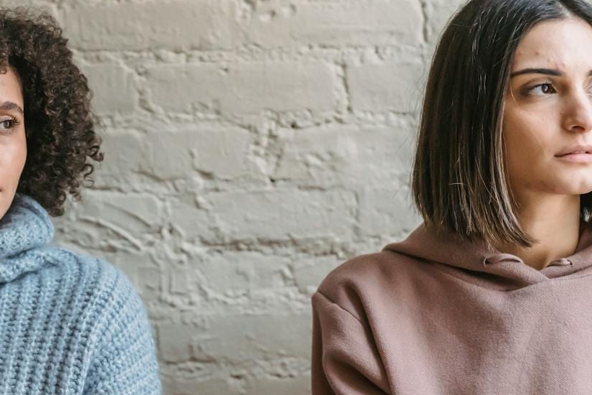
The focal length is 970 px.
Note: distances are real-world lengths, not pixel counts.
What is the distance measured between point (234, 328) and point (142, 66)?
0.48 meters

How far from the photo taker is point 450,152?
54.7 inches

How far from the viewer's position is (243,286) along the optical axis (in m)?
1.69

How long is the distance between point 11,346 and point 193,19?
0.66 metres

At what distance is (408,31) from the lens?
170 cm

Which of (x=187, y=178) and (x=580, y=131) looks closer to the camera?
(x=580, y=131)

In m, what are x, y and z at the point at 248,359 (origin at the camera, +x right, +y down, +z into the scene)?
(-0.08, 0.28, 1.69)

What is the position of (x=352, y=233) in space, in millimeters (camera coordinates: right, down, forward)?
(98, 63, 1709)

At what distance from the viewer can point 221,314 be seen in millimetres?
1687

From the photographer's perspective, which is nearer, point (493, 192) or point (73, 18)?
point (493, 192)

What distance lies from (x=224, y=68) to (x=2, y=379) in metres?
0.66

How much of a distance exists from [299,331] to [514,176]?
51cm

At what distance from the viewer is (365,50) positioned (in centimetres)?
170

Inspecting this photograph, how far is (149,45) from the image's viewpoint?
1668 millimetres

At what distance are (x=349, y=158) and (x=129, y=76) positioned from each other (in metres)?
0.41

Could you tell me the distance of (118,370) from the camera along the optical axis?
135cm

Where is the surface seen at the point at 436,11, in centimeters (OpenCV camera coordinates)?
(24, -32, 170)

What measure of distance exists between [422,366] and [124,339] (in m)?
0.42

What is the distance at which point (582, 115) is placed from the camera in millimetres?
1333

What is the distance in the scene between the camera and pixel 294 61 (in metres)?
1.69

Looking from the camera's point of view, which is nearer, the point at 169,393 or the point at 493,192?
the point at 493,192
